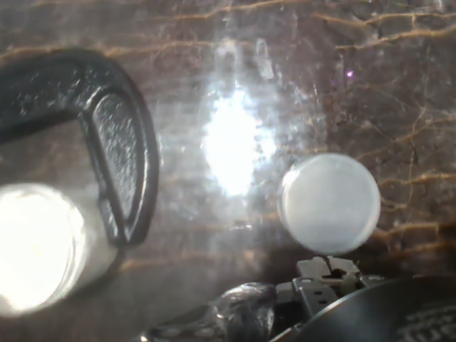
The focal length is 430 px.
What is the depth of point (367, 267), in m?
0.297
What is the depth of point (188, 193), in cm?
30.0
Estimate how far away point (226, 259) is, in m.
0.298
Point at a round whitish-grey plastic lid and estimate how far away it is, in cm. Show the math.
Pixel: (330, 199)
Opposite edges: (282, 196), (379, 211)
Apparent span = √((379 − 282)² + (211 − 196)²) = 98 px
Physical span ≈ 6.4 cm
Depth = focal length × physical span ÷ apparent span = 430 × 6.4 ÷ 98 = 28.1 cm
